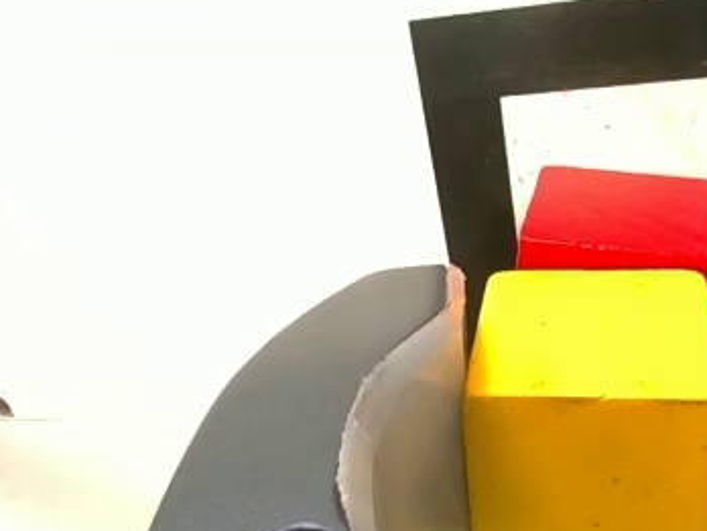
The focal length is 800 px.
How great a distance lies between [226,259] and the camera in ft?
0.74

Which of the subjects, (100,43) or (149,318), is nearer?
(100,43)

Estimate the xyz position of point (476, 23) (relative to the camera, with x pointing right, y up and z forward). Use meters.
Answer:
(0.027, 0.052, 0.175)

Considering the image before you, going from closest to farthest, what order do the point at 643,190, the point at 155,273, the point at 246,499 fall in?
the point at 246,499 < the point at 643,190 < the point at 155,273

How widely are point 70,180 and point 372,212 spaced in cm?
8.4

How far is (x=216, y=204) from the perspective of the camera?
0.711ft

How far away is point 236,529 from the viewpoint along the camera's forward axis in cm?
7.5

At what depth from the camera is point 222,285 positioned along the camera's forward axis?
0.23 meters

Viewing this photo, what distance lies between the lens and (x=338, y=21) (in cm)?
18.5

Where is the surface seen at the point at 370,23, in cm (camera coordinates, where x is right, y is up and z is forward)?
(0.4, 5.3, 18.3)

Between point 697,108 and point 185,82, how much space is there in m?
0.12

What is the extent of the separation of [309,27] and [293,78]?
1.3 centimetres

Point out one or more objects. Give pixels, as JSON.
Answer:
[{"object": "yellow cube", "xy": [600, 470]}]

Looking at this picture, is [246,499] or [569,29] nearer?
[246,499]

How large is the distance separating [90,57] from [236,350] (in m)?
0.09

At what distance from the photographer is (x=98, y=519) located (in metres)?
0.30

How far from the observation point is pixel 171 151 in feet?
0.70

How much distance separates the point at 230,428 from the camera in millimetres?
89
